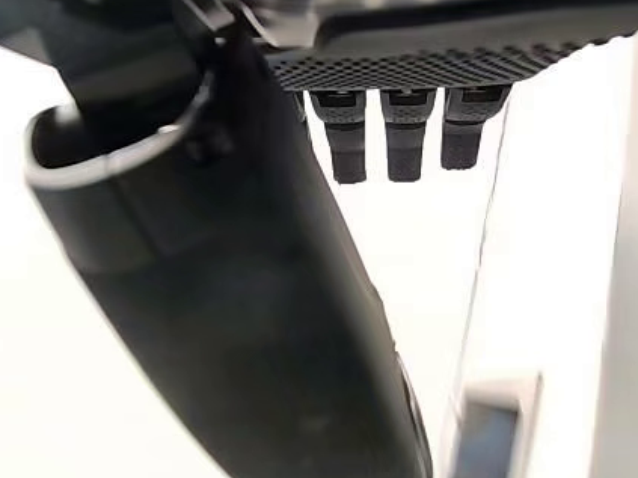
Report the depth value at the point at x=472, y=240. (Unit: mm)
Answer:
537 millimetres
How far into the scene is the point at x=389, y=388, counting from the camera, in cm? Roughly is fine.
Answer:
8 centimetres
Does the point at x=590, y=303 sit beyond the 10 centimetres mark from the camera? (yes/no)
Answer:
yes
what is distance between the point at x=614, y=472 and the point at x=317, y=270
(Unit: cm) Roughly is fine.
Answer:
15 centimetres
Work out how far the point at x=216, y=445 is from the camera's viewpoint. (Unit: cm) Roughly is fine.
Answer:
7 centimetres
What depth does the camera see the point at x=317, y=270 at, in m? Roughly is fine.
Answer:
0.06 metres
